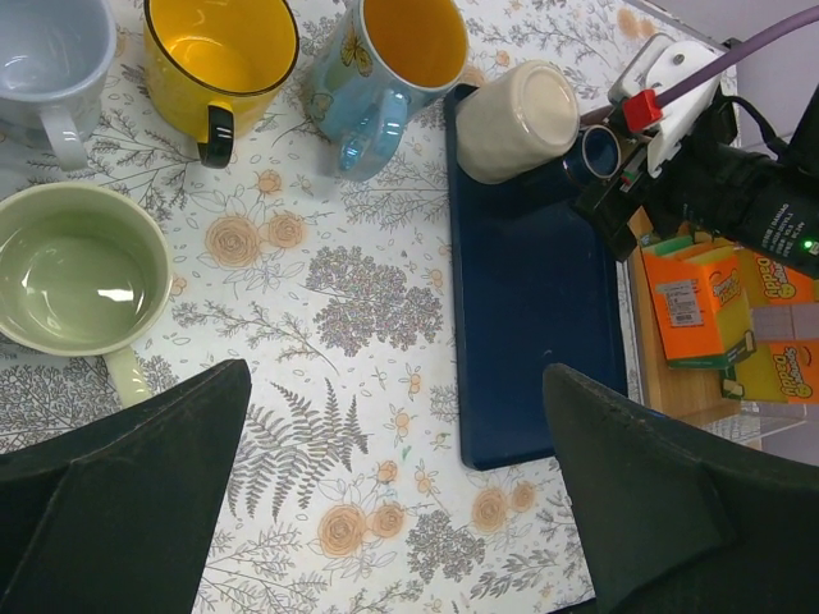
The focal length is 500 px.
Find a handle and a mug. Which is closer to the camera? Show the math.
Handle: pixel (371, 143), depth ~ 33.1 cm
Mug: pixel (413, 50), depth ~ 36.5 cm
Compare the depths: 33.1 < 36.5
Answer: handle
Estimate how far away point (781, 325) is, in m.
0.590
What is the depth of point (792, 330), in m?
0.588
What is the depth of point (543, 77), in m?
0.419
